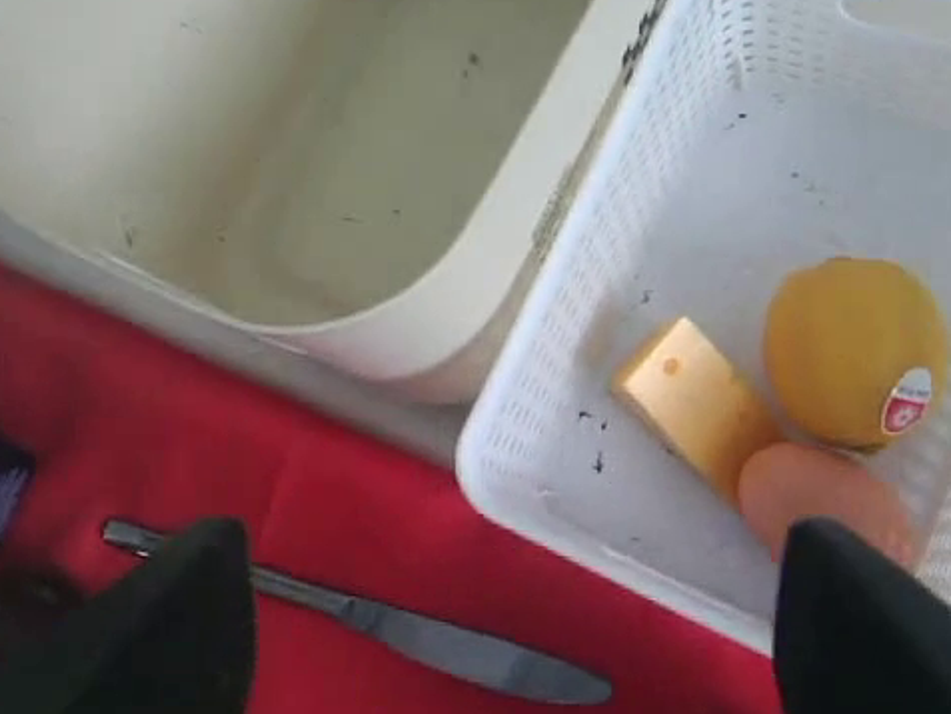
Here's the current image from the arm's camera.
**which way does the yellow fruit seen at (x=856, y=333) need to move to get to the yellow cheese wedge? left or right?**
left

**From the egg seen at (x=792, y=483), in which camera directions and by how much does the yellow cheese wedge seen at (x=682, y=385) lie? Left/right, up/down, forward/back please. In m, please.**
left: 0.034 m / up: 0.031 m / forward: 0.010 m

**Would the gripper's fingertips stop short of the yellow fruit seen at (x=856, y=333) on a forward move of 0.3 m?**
no

